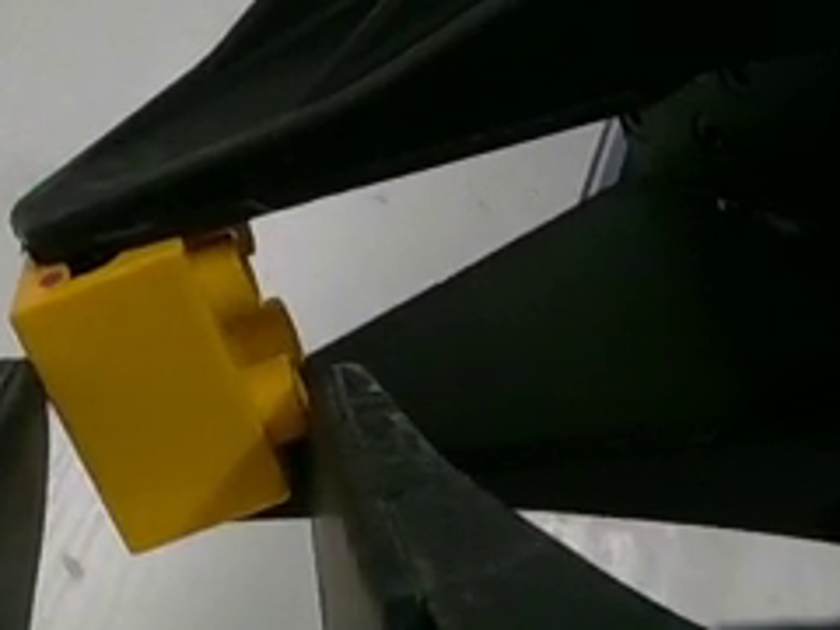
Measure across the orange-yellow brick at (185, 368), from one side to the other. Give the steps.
Actual size ~ 2.6 cm
Opposite edges: (68, 427), (284, 319)
Size in the image = sqrt((284 - 68)**2 + (427 - 319)**2) = 241 px
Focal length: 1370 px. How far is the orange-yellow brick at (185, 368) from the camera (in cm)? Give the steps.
Distance from the camera = focal length * actual size / size in the image = 1370 * 2.6 / 241 = 14.8 cm
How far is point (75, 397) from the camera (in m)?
0.14
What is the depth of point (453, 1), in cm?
14.1
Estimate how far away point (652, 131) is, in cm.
17.8
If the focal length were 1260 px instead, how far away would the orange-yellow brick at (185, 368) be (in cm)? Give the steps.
Distance from the camera = focal length * actual size / size in the image = 1260 * 2.6 / 241 = 13.6 cm
